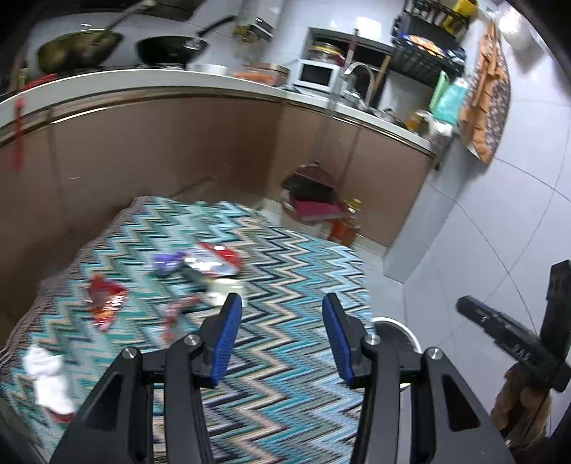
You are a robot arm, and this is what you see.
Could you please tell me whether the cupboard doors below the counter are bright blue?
No, the cupboard doors below the counter are brown.

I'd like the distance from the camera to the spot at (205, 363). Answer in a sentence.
Seen from the camera, the spot at (205, 363) lies at a depth of 68 millimetres.

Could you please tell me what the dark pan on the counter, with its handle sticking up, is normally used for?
Cooking or frying food.

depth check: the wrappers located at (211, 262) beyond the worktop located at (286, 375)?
Yes.

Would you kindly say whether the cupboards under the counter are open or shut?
The cupboards under the counter appear to be shut.

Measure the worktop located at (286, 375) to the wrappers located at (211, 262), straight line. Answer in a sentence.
The distance of the worktop located at (286, 375) from the wrappers located at (211, 262) is about 202 millimetres.

